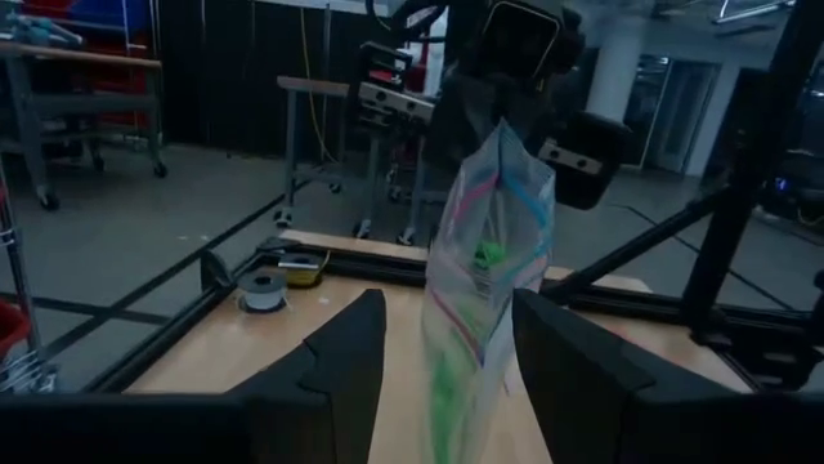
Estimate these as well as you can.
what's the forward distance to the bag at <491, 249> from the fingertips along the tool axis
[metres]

0.067 meters

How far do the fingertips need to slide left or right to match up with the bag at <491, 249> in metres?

right 0.022 meters

